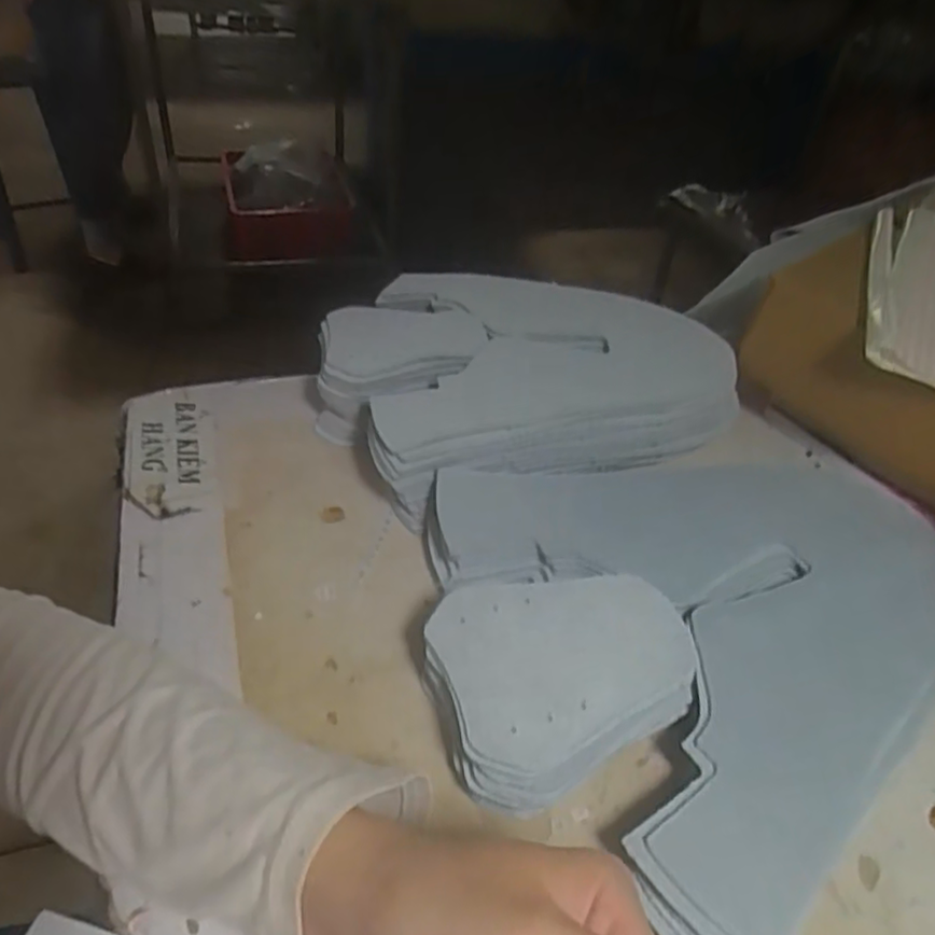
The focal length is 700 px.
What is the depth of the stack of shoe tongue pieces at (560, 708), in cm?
32.6
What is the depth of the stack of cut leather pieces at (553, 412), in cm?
50.1
